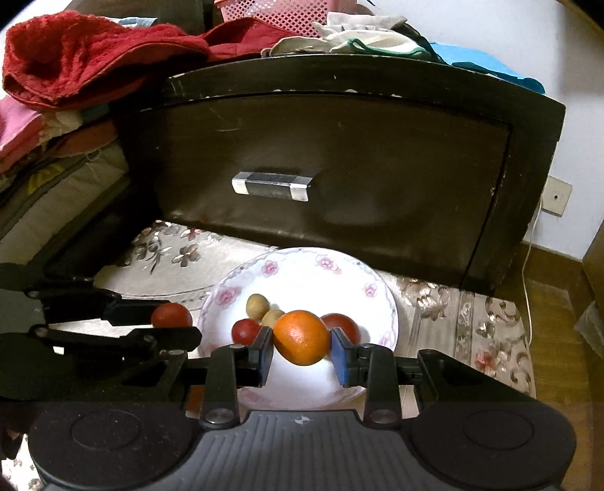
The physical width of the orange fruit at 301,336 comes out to one inch.
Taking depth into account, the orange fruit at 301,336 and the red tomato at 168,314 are four inches apart.
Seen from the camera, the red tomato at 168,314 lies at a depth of seven inches.
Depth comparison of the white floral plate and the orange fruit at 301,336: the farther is the white floral plate.
